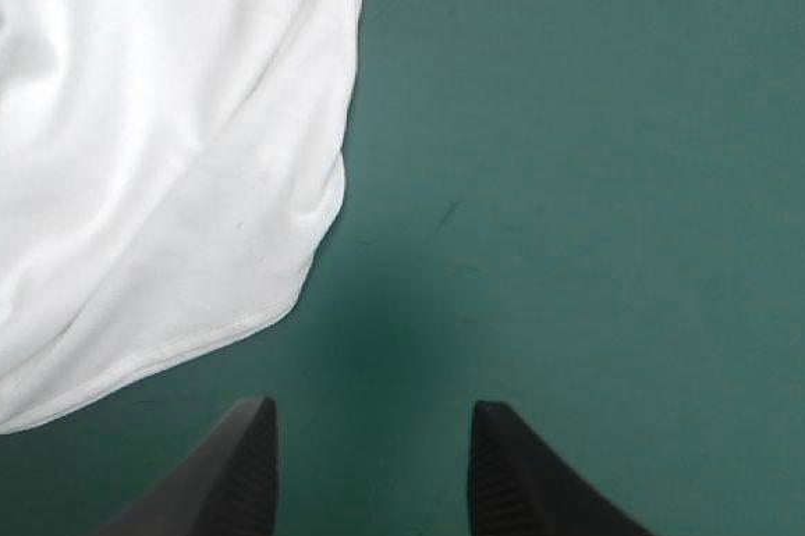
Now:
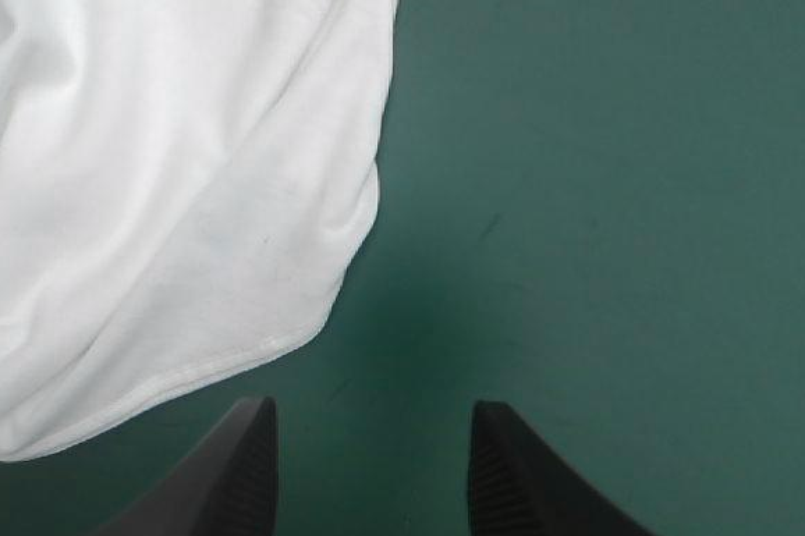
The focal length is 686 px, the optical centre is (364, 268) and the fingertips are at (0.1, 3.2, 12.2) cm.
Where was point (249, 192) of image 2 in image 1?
[224, 179]
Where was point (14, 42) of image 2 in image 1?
[2, 36]
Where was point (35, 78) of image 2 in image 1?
[21, 70]
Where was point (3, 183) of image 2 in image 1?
out of view
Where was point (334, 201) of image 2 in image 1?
[304, 188]
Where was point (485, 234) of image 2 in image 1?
[443, 220]
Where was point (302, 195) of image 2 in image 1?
[274, 182]
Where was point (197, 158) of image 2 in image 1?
[174, 146]
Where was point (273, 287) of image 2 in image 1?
[246, 268]
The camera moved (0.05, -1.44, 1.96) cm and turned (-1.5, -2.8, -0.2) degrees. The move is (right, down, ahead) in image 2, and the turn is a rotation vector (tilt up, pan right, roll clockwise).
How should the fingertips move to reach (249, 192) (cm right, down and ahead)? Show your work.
Match in image 1: (224, 179)
Lens distortion: small
Corrected for the turn = (224, 179) rotated by (1.5, 2.8, 0.2) degrees = (258, 161)
Disparity in y = 161 − 192 = -31 px
Pixels from centre = 161 − 268 = -107 px
Depth = (focal length × move down − pixels from centre × move ahead) / disparity = (686 × (-1.44) − (-107) × 1.96) / (-31) = (-987.84 − (-209.72)) / (-31) = -778.12 / (-31) = 25.1 cm
Right of the camera = (x − centre x) × depth / focal length = (249 − 364) × 25.1 / 686 = -4.2 cm
Down from the camera = (y − centre y) × depth / focal length = (192 − 268) × 25.1 / 686 = -2.8 cm
Offset = (right, down, depth) − fingertips = (-4.2, -2.8, 25.1) − (0.1, 3.2, 12.2) = (-4.3, -6.0, 12.9) cm
Between the fingers? no
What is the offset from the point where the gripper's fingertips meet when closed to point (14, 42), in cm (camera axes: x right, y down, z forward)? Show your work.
Match in image 1: (2, 36)
Lens distortion: small
Corrected for the turn = (2, 36) rotated by (1.5, 2.8, 0.2) degrees = (42, 20)
Disparity in x = 42 − 14 = 28 px
Pixels from centre = 42 − 364 = -322 px
Depth = (focal length × move right − pixels from centre × move ahead) / disparity = (686 × 0.05 − (-322) × 1.96) / 28 = (34.3 − (-631.12)) / 28 = 665.42 / 28 = 23.8 cm
Right of the camera = (x − centre x) × depth / focal length = (14 − 364) × 23.8 / 686 = -12.1 cm
Down from the camera = (y − centre y) × depth / focal length = (42 − 268) × 23.8 / 686 = -7.8 cm
Offset = (right, down, depth) − fingertips = (-12.1, -7.8, 23.8) − (0.1, 3.2, 12.2) = (-12.2, -11.0, 11.6) cm
Between the fingers? no
